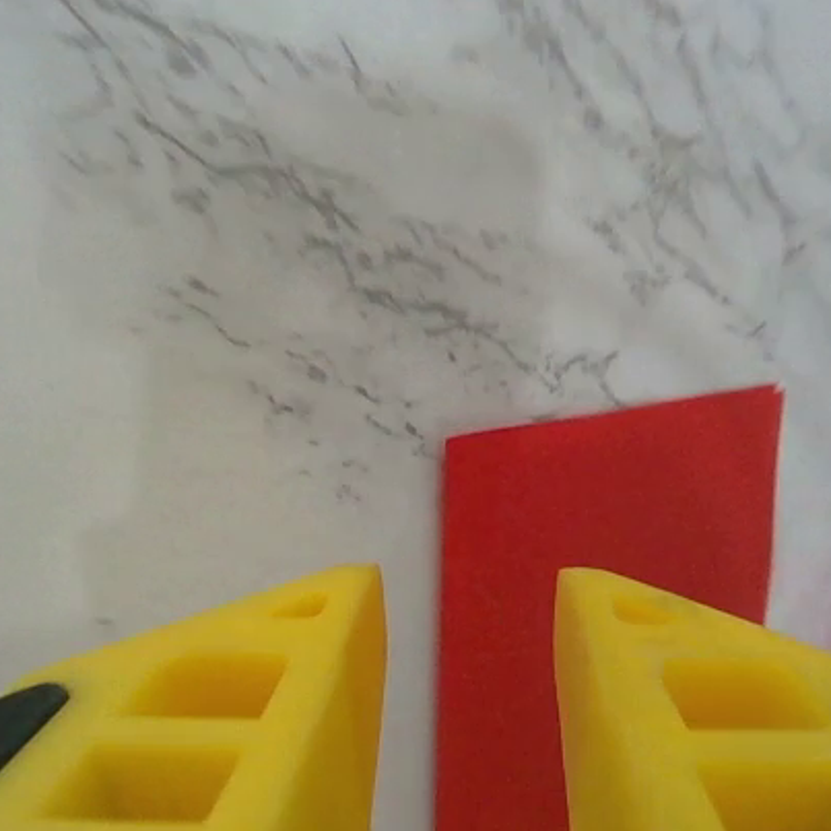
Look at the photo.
From the look of it, the red paper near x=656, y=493 is 168 millimeters from the camera.
The off-center distance of the red paper from the gripper centerline is 38 millimeters to the right.
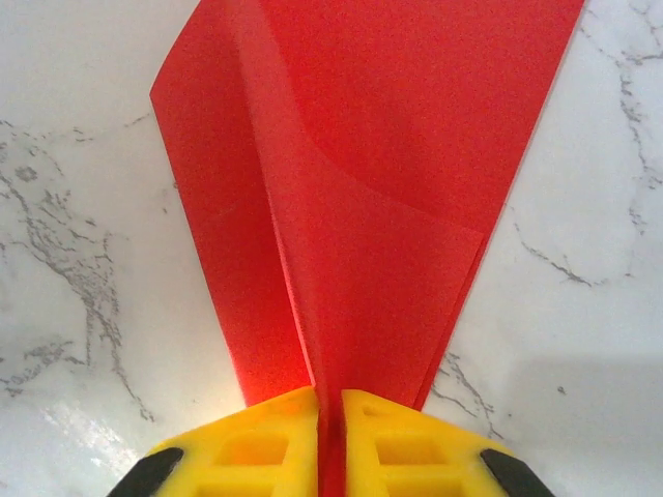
From the look of it, the red paper near x=346, y=137 is 104 millimeters from the camera.
The off-center distance of the red paper near x=346, y=137 from the gripper centerline is 3 millimeters to the right.
